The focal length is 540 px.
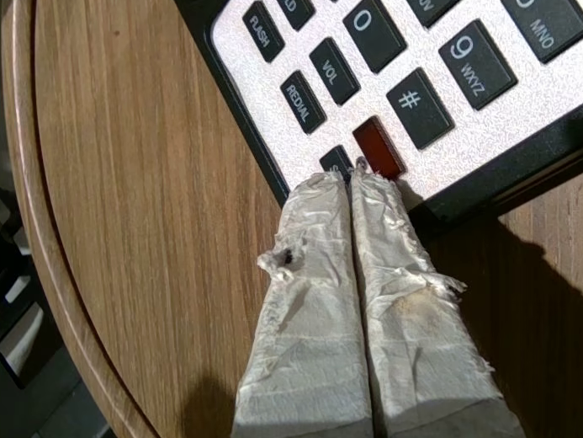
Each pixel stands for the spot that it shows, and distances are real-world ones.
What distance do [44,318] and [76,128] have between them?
11.90 inches

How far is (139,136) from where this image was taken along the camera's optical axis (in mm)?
229

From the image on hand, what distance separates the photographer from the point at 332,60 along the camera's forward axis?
12.7cm

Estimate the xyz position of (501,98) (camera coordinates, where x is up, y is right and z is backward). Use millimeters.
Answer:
(23, 41, -104)

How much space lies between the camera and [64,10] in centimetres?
24.6

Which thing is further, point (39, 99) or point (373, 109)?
point (39, 99)

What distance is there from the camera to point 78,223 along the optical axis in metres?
0.263

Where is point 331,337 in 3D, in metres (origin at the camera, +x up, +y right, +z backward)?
(-0.018, 0.006, -0.080)

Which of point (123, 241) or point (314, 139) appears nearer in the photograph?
point (314, 139)

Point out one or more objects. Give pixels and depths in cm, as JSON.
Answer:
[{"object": "red key", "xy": [379, 147], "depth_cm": 12.5}, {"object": "keys", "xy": [374, 34], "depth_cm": 11.9}]

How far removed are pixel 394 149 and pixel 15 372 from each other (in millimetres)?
464

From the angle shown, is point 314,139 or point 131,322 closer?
point 314,139

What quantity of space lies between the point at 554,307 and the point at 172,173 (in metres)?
0.148

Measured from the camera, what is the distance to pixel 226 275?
21.0 cm

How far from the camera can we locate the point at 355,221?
106mm

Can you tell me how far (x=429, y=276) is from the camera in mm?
89

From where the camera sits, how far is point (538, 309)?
0.146 m

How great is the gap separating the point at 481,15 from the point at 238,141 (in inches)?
4.29
